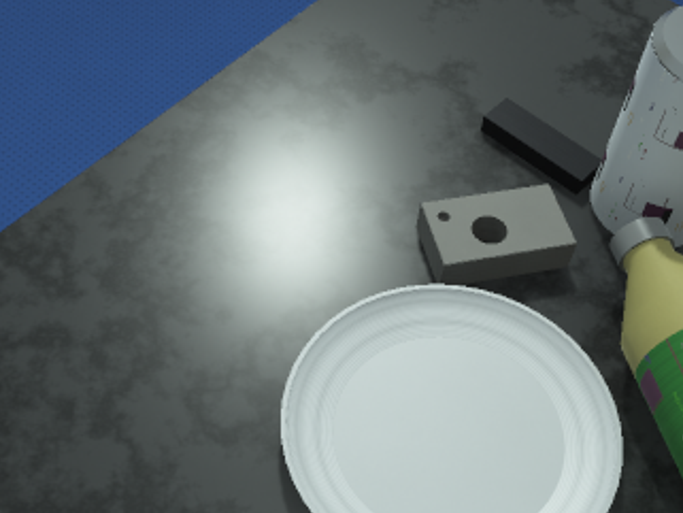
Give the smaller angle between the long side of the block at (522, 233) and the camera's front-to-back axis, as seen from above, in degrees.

71

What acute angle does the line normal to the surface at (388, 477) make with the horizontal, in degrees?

90

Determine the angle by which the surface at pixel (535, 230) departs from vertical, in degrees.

90

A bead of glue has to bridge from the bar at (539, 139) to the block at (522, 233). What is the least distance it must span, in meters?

0.023

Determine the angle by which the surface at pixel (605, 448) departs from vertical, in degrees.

59

